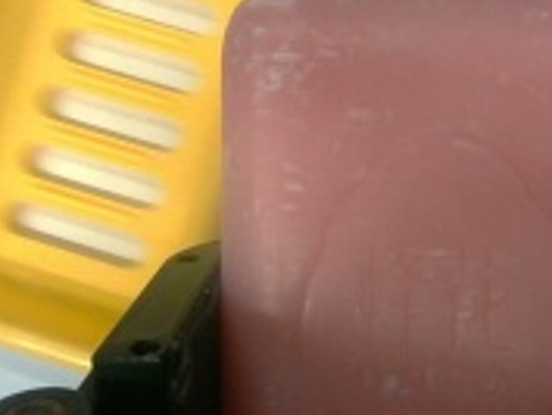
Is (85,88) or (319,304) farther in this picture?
(85,88)

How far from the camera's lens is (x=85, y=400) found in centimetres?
6.9

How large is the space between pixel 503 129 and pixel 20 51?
171 millimetres

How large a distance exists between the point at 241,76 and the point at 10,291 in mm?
145

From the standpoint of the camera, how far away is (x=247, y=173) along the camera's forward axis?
72mm

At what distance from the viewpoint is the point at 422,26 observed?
0.226 feet

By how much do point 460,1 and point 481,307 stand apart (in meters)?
0.03

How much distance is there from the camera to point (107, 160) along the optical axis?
204 millimetres

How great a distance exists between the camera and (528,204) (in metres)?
0.07

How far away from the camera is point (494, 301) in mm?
67

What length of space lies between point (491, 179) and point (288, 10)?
0.03 m

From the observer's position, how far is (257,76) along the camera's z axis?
0.235 feet

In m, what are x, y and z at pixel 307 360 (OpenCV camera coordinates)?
(0.003, 0.016, 0.071)

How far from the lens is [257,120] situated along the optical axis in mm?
72

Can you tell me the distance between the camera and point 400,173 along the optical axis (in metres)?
0.07

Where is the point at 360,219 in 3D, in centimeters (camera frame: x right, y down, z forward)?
(0.9, 0.1, 6.9)

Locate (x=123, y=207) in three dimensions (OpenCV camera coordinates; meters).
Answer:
(-0.043, 0.000, 0.202)

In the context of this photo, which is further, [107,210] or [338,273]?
[107,210]

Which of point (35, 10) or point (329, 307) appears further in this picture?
point (35, 10)
